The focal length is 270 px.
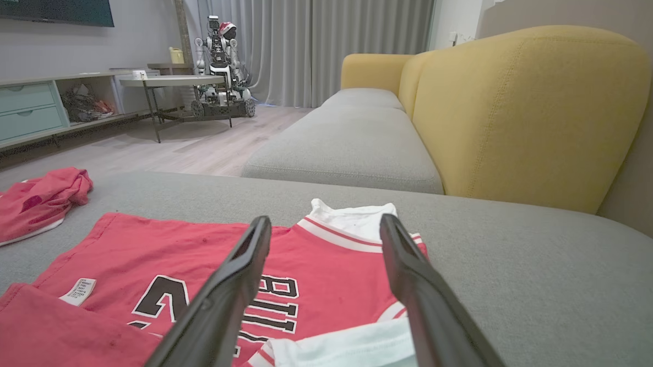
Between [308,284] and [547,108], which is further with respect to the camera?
[547,108]

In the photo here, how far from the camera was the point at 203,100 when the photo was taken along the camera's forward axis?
9.191 ft

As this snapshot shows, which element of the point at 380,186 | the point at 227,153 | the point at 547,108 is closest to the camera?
the point at 547,108

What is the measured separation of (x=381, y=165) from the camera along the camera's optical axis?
71.1cm

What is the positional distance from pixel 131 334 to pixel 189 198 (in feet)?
0.855

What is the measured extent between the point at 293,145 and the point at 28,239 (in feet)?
1.920

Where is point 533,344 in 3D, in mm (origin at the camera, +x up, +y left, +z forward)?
(-137, -176, 231)

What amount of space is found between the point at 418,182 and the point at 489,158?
16.4 cm

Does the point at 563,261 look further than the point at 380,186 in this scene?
No

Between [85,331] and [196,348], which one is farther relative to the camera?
[85,331]

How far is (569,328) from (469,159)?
0.414 meters

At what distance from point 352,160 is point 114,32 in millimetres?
2806

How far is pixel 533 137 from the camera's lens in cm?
52.5

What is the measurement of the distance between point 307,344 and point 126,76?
8.526 ft

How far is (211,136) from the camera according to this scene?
222.1 cm

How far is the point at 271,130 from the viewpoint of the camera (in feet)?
7.890

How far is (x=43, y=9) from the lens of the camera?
168.3 centimetres

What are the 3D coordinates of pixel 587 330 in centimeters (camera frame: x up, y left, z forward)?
(-13.4, -23.6, 24.3)

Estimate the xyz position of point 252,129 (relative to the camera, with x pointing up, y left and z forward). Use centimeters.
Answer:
(49.7, 66.7, 246.9)

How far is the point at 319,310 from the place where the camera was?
0.834 feet

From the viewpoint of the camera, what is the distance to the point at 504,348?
22.7 centimetres

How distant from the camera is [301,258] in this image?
310 millimetres

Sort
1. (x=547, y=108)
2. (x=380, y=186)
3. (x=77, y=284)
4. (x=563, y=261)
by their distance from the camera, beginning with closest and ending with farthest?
(x=77, y=284), (x=563, y=261), (x=547, y=108), (x=380, y=186)
